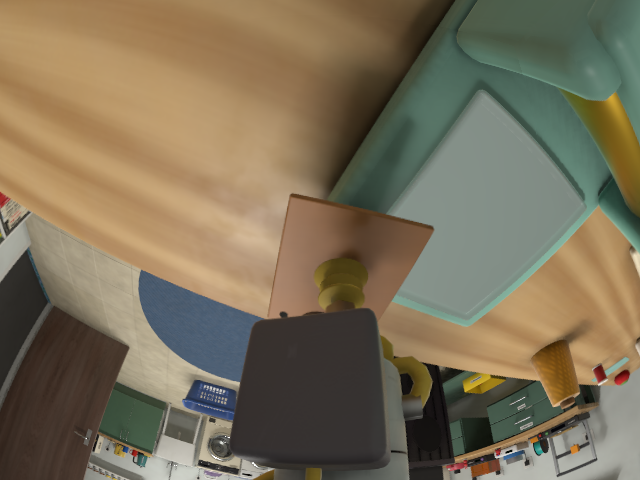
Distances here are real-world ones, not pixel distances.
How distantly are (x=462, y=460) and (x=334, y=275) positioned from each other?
231.2cm

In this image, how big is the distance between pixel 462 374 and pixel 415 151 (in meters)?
2.180

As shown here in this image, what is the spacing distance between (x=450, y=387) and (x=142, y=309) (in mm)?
2419

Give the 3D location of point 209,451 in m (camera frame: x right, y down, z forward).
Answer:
(-1.553, 2.972, 3.058)

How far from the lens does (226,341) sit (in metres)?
1.902

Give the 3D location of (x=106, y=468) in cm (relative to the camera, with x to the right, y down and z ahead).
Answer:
(-316.2, 338.4, 241.9)

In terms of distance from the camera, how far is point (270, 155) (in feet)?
0.543

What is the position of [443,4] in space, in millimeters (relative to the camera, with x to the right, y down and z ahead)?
(64, -121, 103)

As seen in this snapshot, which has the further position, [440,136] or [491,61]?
[440,136]

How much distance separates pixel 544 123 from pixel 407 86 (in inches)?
3.09

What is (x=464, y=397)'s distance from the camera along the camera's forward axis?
2134 millimetres

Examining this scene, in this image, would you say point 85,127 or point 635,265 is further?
point 635,265

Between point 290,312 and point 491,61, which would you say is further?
point 290,312

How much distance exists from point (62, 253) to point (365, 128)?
224.7cm

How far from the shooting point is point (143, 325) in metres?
1.894

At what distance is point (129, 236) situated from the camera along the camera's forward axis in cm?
21.2

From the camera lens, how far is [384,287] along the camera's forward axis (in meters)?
0.133

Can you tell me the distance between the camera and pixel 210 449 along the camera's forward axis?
10.108 feet

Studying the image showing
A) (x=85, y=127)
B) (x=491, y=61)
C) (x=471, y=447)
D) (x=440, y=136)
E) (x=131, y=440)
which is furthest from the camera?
(x=131, y=440)

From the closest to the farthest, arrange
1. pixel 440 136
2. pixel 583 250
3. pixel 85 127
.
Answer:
pixel 440 136 < pixel 85 127 < pixel 583 250

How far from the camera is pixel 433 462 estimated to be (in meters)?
0.551

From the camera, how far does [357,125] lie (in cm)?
15.2

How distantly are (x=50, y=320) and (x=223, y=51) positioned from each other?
318.0 centimetres
